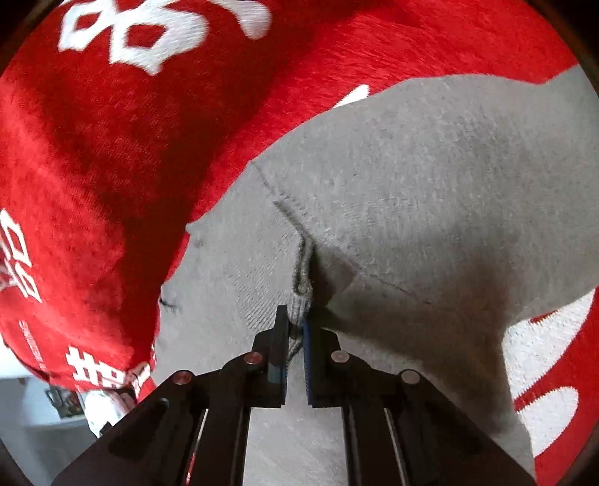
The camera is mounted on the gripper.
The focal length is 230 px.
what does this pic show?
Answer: A gripper's two dark fingers closing on a bunched-up fold of grey cloth, with red and white fabric underneath.
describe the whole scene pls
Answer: A dark two-fingered gripper is pinching a fold of grey fabric. The fabric is spread over a red cloth with white characters and shapes on it. A few blurry items and a greyish surface show at the lower left, past the edge of the red cloth.
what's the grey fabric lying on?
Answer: It's lying on a red cloth with white markings.
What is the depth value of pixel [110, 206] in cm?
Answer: 18.3
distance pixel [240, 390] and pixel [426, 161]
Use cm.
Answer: 12.1
